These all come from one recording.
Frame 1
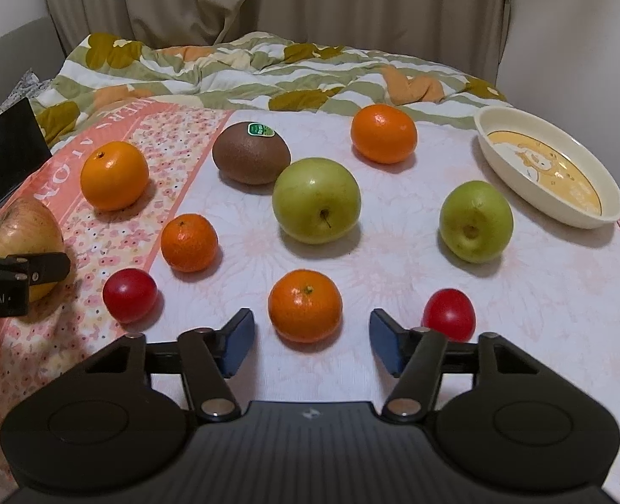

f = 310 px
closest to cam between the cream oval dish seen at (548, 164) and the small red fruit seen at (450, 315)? small red fruit
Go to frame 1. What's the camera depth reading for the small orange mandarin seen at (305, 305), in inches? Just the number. 5.8
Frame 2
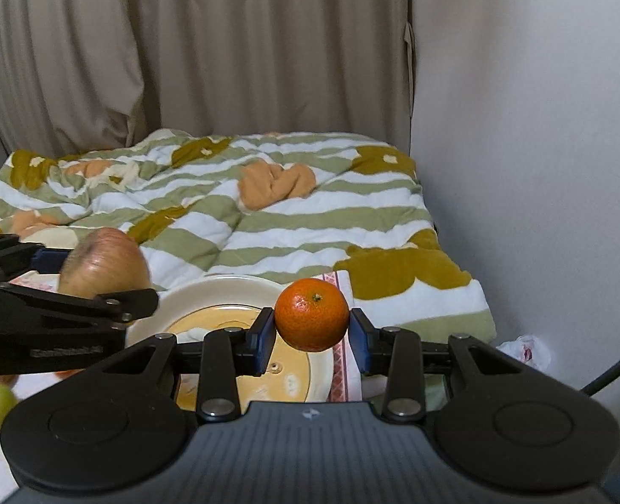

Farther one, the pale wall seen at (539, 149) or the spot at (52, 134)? spot at (52, 134)
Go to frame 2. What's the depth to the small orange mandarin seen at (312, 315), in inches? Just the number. 5.1
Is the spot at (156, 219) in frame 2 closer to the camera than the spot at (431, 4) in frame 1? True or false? True
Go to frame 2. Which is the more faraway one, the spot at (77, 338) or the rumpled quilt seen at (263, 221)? rumpled quilt seen at (263, 221)
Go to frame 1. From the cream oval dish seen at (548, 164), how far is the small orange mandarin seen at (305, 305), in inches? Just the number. 13.2
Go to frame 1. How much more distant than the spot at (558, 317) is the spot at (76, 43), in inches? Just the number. 31.7
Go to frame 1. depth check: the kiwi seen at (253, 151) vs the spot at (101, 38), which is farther spot at (101, 38)
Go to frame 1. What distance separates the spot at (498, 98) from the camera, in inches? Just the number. 34.3
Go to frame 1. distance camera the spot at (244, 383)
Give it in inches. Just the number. 5.8
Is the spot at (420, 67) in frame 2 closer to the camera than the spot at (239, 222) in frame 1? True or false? False
